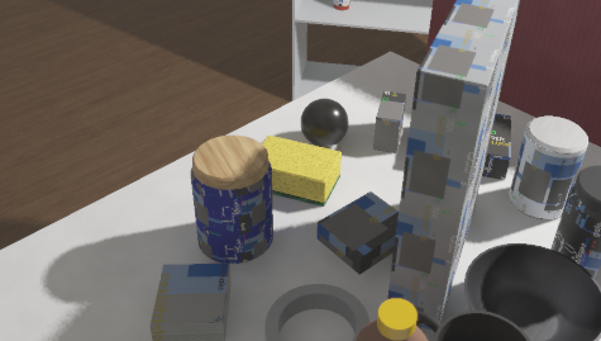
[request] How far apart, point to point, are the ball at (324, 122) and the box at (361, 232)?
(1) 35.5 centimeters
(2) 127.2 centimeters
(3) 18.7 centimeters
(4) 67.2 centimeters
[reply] 3
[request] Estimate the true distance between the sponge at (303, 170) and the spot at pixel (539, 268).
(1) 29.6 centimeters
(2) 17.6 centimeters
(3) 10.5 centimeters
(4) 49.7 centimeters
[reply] 1
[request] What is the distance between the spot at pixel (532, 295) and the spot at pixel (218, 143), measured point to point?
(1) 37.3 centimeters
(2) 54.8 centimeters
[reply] 1
